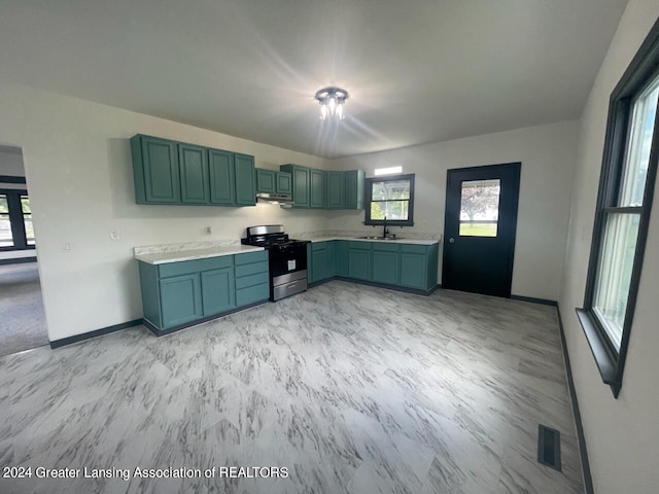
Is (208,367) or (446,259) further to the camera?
(446,259)

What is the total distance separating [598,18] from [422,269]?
3.29 m

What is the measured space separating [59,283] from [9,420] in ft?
4.76

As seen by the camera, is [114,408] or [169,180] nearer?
[114,408]

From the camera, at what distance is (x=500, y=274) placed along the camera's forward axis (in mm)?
4270

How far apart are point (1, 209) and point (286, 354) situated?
9862 mm

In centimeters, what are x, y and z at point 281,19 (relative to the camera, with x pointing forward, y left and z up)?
(170, 31, 147)

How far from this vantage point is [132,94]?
2.72 meters

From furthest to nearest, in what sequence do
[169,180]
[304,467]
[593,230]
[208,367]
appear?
[169,180]
[208,367]
[593,230]
[304,467]

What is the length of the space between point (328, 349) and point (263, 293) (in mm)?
1694

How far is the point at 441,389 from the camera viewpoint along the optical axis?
2.14 meters

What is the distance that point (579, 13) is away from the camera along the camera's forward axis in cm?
167

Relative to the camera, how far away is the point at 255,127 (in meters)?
3.76

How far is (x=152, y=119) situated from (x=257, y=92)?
168 cm

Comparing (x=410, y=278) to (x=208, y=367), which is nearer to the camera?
(x=208, y=367)

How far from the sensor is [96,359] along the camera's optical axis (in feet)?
8.59

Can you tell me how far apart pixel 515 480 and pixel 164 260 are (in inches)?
136

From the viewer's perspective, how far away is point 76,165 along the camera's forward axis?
2.88m

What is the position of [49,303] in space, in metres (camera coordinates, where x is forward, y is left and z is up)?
(2.80, 2.98, -0.60)

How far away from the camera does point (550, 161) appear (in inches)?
148

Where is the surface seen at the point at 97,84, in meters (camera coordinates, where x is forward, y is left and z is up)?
(2.53, 2.23, 1.56)

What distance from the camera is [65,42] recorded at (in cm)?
191

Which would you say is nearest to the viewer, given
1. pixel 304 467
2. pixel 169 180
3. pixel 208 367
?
pixel 304 467
